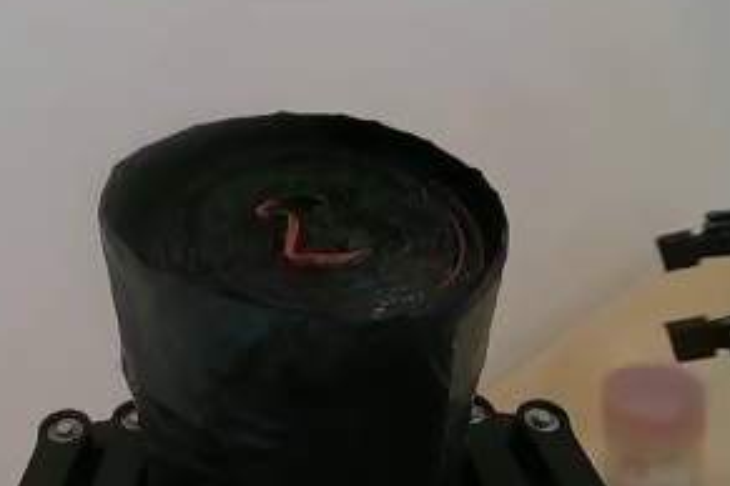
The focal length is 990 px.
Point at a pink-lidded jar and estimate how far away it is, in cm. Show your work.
Pixel: (655, 407)
Edges: (605, 455), (703, 455)
Span in the image = 703 - 605 = 98 px
True span ≈ 4.6 cm
Depth = focal length × true span / span in the image = 990 × 4.6 / 98 = 46.5 cm
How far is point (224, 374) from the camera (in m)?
0.12
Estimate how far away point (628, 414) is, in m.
0.48
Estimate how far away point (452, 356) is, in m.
0.12
